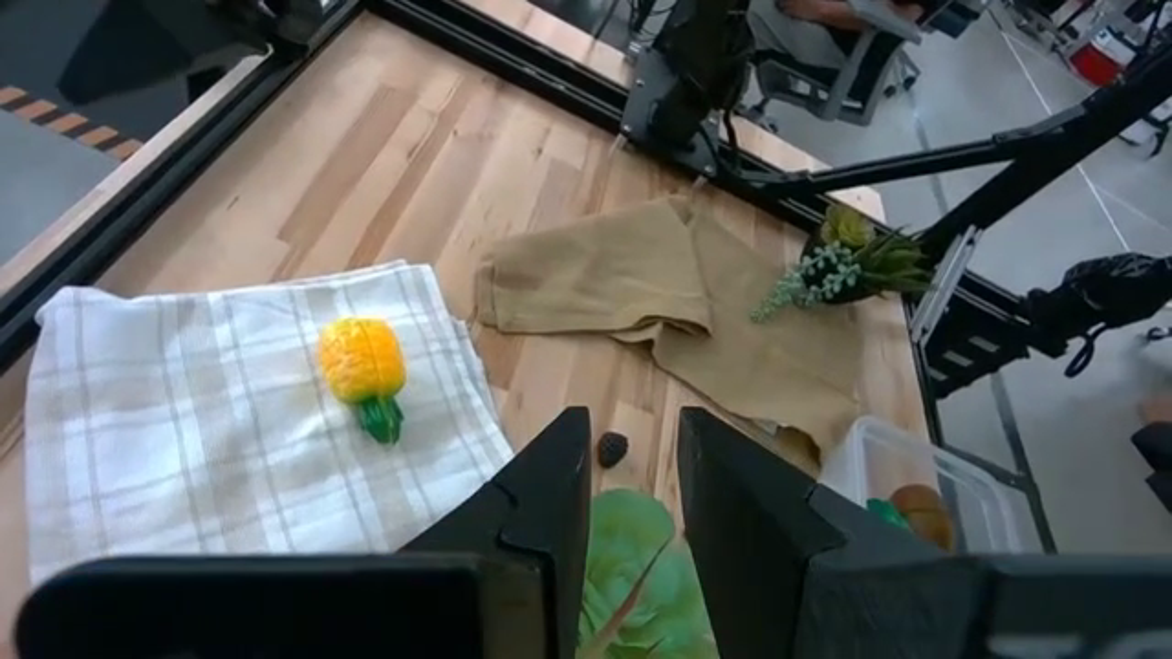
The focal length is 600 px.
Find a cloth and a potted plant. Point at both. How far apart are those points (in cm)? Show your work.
Cloth: pixel (641, 275), depth ≈ 57.5 cm
Potted plant: pixel (856, 264), depth ≈ 63.0 cm
Offset across the image ≈ 23.4 cm
Depth offset = 63.0 - 57.5 = 5.5 cm
Straight-line distance = √(offset across the image² + depth offset²) = √(23.4² + 5.5²) = 24.0 cm
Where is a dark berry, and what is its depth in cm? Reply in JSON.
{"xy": [612, 445], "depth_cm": 45.0}
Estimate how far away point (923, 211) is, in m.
2.925
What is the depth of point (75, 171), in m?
1.291
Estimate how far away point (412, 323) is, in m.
0.432
